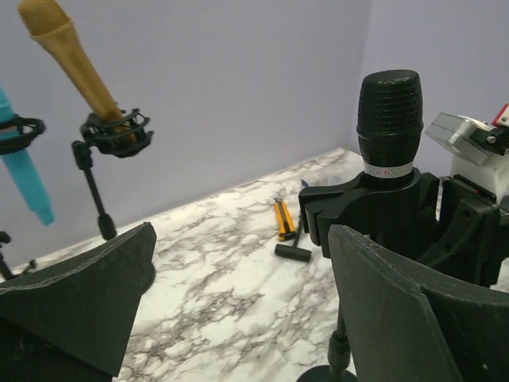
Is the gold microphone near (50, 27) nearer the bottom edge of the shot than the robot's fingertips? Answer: No.
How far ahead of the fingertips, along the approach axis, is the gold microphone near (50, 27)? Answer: Approximately 281 millimetres.
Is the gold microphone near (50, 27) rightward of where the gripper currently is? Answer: no
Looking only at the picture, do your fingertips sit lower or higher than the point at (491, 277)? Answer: Higher.
